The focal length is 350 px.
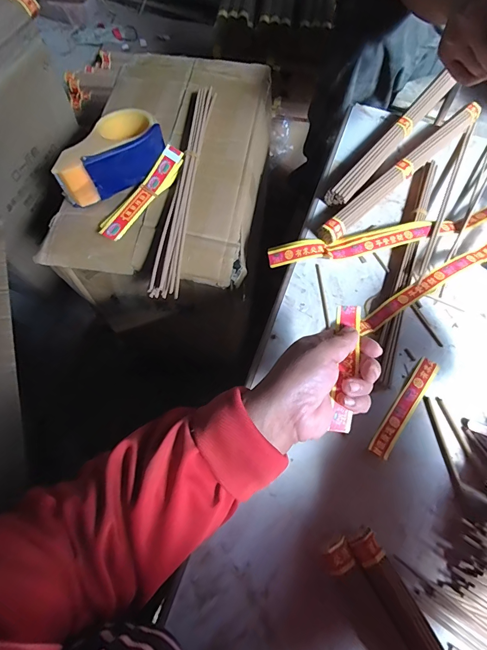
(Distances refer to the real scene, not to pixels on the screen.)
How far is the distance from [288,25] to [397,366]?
0.891m

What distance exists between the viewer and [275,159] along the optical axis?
1017 millimetres

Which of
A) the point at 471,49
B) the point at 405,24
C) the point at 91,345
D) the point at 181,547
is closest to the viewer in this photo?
the point at 181,547

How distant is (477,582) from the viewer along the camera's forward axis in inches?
11.85

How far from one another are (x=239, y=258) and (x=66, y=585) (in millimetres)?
373

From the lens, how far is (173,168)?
0.491 metres

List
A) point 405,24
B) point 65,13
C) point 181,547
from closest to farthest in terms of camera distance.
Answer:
1. point 181,547
2. point 405,24
3. point 65,13

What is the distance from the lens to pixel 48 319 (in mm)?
800

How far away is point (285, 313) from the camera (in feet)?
1.325

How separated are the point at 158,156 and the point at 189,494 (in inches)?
16.94

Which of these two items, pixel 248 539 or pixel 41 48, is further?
pixel 41 48

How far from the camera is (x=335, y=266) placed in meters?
0.425

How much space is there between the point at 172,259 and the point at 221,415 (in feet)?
0.807

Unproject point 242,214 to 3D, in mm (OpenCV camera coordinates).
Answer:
(-2, -158, 504)

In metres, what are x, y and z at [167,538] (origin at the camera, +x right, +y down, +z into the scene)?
(-0.053, 0.149, 0.246)

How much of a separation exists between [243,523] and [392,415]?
184 millimetres

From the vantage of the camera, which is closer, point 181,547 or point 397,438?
point 181,547

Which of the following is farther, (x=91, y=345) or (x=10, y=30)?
(x=91, y=345)

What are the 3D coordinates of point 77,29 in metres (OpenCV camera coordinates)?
(-0.554, -0.984, 1.174)

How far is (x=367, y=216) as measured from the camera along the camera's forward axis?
1.488 feet

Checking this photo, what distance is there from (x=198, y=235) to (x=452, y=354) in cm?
34.0

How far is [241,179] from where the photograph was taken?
1.701ft

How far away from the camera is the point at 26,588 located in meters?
0.194
